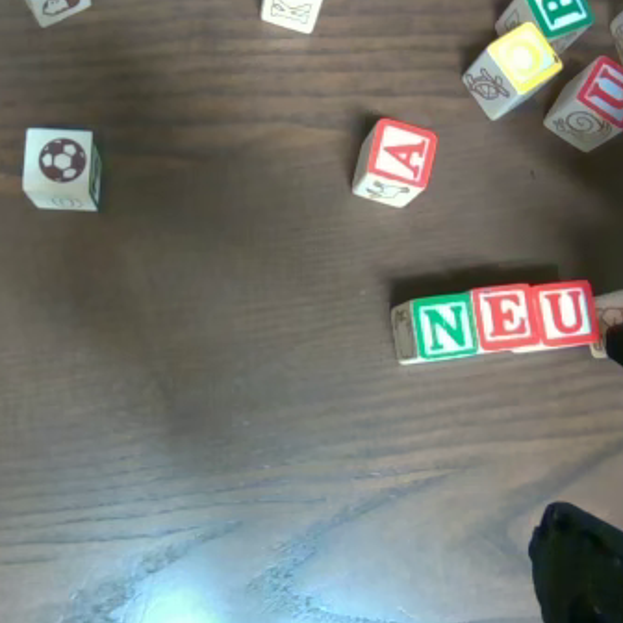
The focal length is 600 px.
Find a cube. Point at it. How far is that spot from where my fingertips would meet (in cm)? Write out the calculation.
Where the fingertips would meet: pixel (229, 538), depth ≈ 9.5 cm
Cube: pixel (518, 63), depth ≈ 29.8 cm
Forward = object depth - fingertip depth = 29.8 - 9.5 = 20.3 cm
Right of the fingertips ≈ 14.2 cm
Down from the fingertips ≈ -16.4 cm
Distance = √(forward² + right² + down²) = √(20.3² + 14.2² + (-16.4)²) = 29.7 cm
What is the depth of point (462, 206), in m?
0.319
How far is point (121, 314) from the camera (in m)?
0.298
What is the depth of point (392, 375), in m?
0.305
